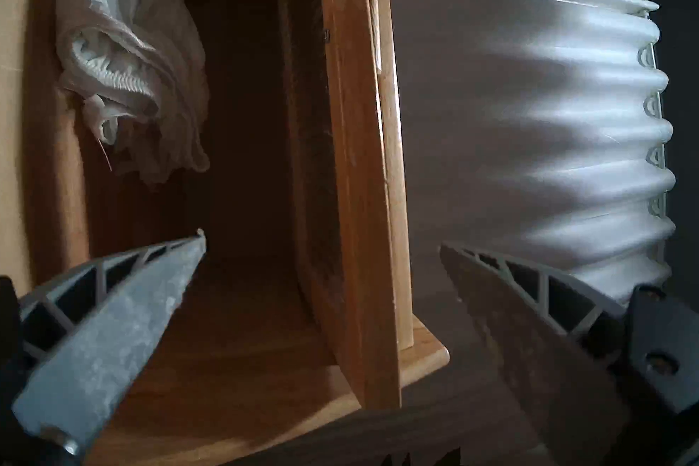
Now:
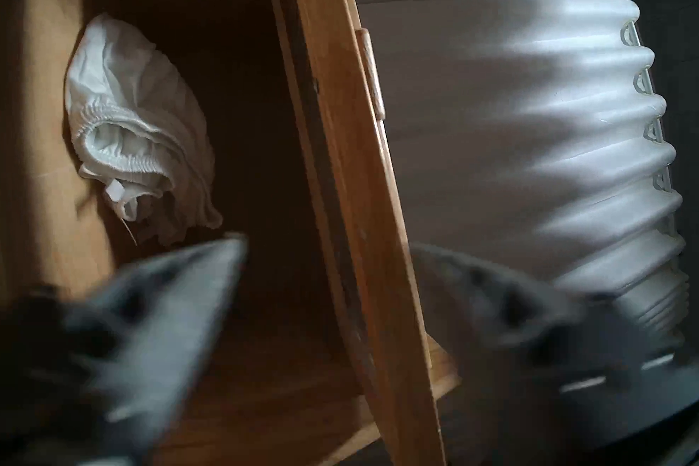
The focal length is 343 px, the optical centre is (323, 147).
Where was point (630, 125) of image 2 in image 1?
[635, 146]
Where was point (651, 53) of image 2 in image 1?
[665, 78]
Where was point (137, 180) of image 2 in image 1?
[121, 100]
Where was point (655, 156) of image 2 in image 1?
[655, 181]
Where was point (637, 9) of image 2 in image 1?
[657, 32]
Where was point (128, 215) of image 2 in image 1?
[106, 137]
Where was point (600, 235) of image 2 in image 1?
[589, 251]
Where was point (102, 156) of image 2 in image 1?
[86, 67]
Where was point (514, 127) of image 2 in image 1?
[519, 130]
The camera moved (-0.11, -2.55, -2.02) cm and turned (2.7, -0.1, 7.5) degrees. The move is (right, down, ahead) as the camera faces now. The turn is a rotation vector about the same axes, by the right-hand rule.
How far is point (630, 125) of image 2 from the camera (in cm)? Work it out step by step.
In image 1: (635, 146)
Lens distortion: too large to triangulate
Depth ≈ 136.1 cm
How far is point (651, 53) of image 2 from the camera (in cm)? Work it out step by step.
In image 1: (665, 78)
Lens distortion: too large to triangulate
Depth ≈ 137.5 cm
